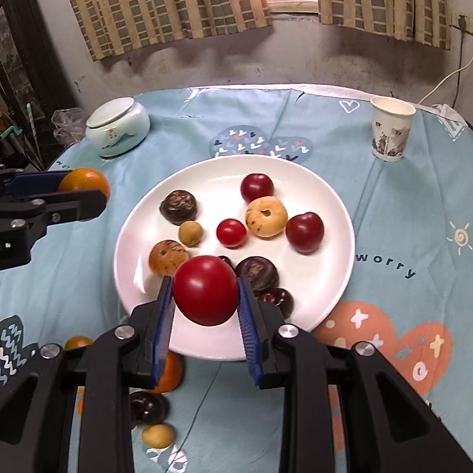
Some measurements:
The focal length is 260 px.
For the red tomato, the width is 2.8 cm.
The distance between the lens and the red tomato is 10.2 cm.
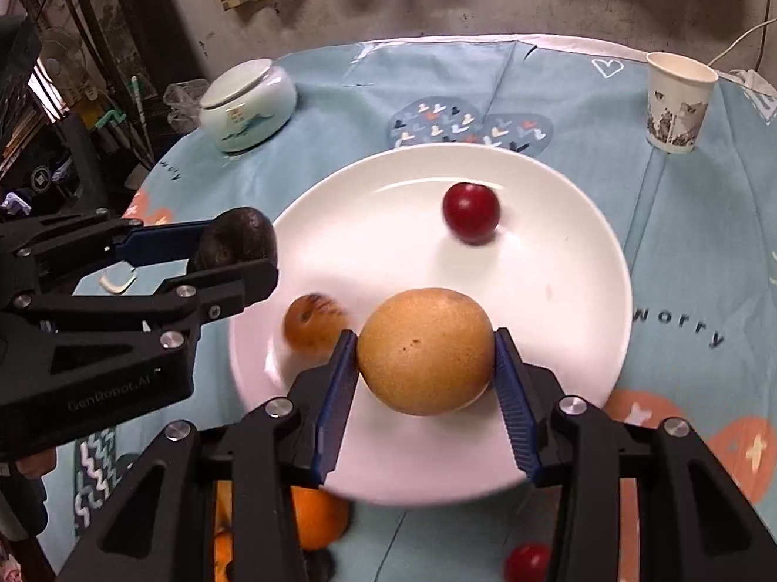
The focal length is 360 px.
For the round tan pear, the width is 4.2 cm.
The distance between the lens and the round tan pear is 9.8 cm.
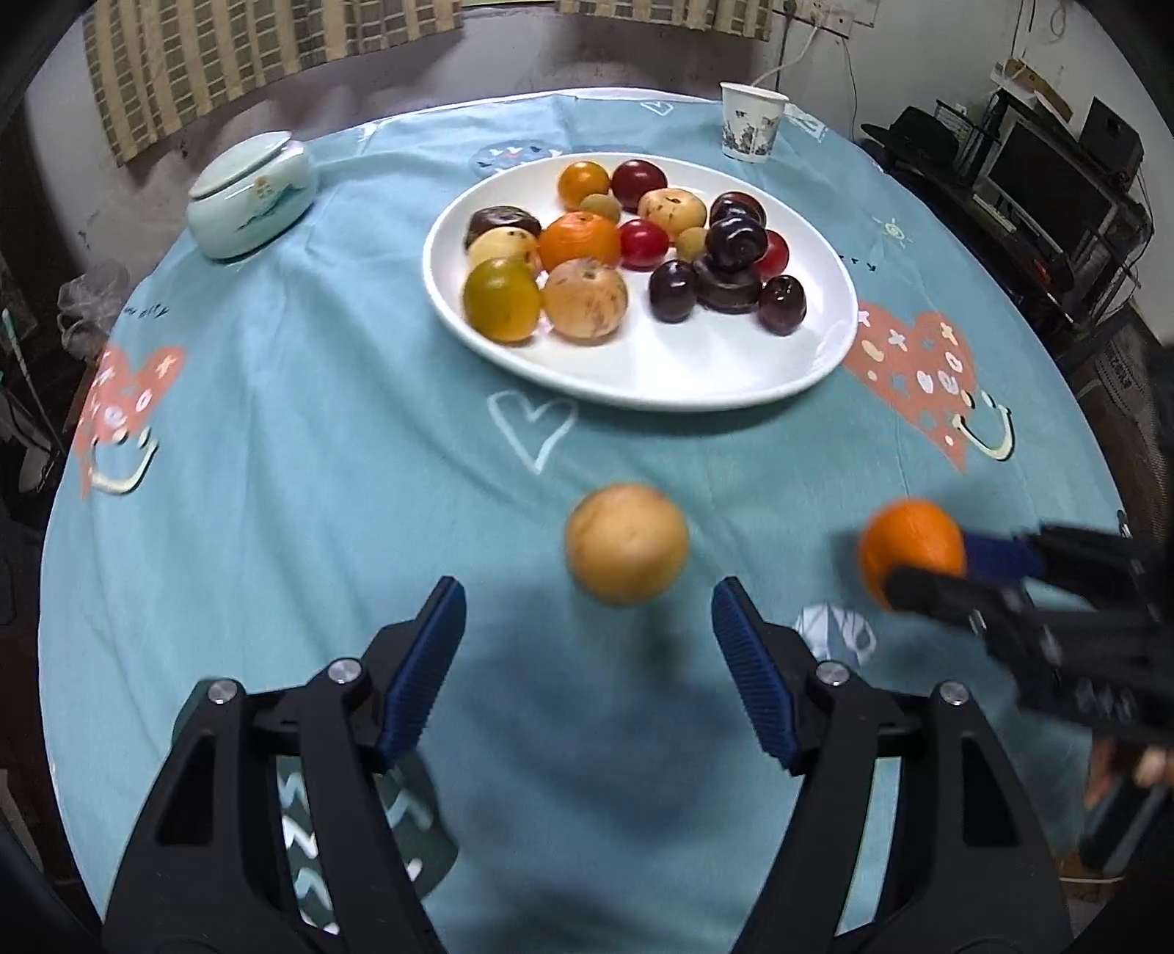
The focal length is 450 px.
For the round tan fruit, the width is 4.5 cm.
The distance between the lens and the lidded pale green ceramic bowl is 24.0 cm.
